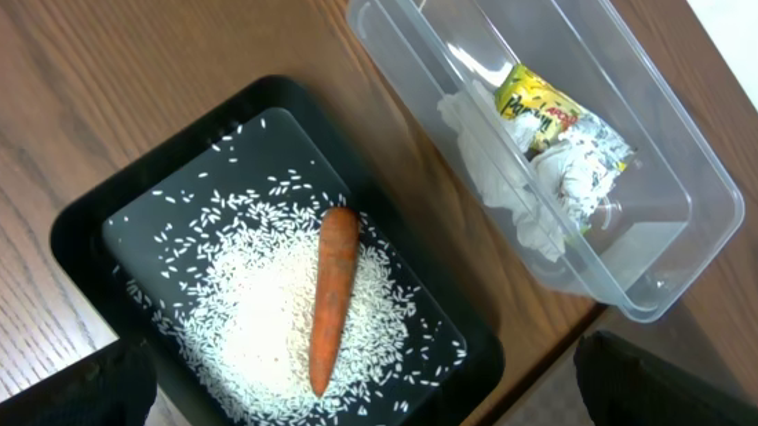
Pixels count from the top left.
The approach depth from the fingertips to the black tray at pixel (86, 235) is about 7.2 in.
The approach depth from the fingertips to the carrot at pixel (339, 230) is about 7.9 in.
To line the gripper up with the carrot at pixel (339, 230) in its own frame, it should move 0.6 in to the left and 3.4 in down.
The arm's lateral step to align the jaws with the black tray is 7.2 in to the left.
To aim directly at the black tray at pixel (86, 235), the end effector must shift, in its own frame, down.
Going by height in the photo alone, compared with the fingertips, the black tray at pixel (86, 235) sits higher.
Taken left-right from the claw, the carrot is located 0.6 in to the left.
